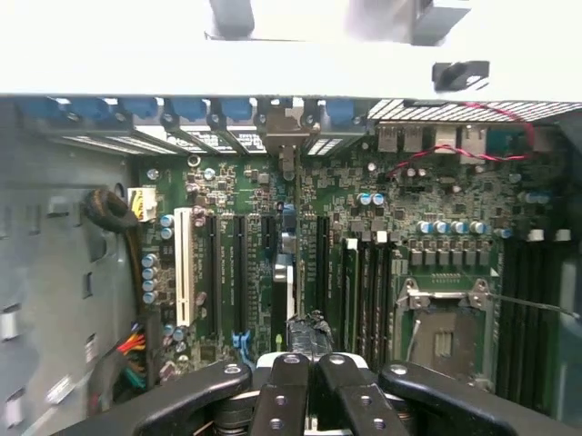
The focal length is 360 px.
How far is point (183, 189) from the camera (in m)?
0.265
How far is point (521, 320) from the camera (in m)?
0.277
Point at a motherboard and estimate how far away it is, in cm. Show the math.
Position in the image: (375, 247)
Opposite edges: (143, 250), (507, 260)
Size in pixels = sqrt((507 - 143)^2 + (260 - 250)^2) = 364 px
Physical size: about 27.7 cm
Distance = focal length * physical size / size in pixels = 360 * 27.7 / 364 = 27.4 cm
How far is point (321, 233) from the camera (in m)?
0.265
